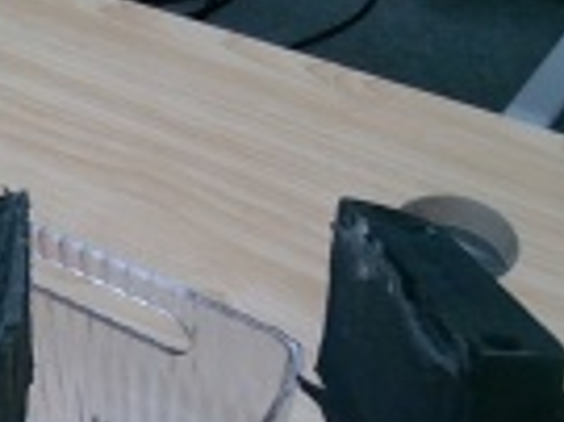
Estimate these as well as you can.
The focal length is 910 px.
Report the depth value at the spot at [290, 223].

38.0 cm.

i need the depth for the spot at [411, 252]

9.5 cm.

Report the depth value at the spot at [169, 336].

22.3 cm.

Say the depth of the spot at [244, 156].

40.8 cm.

Which is the more faraway one, the spot at [398, 52] or the spot at [415, 169]?

The spot at [398, 52].

How far away from the viewer does the spot at [403, 135] sit?

42.5 cm.

Estimate how far the spot at [169, 336] lies from the spot at [290, 223] in the physical scene.

16.2 cm.

